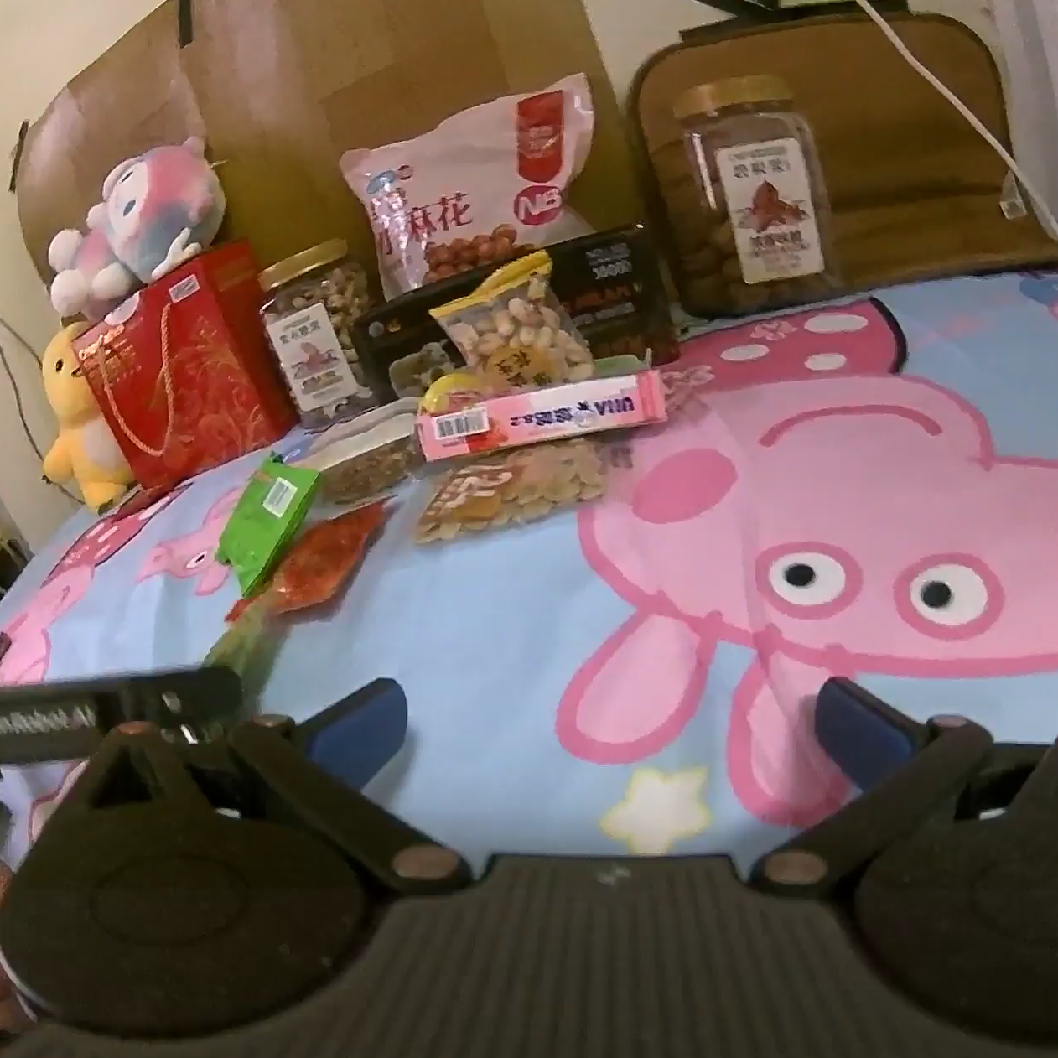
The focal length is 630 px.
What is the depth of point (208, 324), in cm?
43.9
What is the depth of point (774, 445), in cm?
24.3
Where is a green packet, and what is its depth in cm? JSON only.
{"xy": [265, 521], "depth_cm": 27.1}
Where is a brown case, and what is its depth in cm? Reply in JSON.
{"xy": [912, 179], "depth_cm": 45.2}
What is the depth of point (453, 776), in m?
0.157
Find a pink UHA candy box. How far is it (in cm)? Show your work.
Location: (563, 411)
Edges: (420, 436), (664, 394)
Apparent span = √((664 − 420)² + (436 − 394)²) = 248 px
Actual span ≈ 11.4 cm
Depth = focal length × actual span ÷ apparent span = 630 × 11.4 ÷ 248 = 29.0 cm
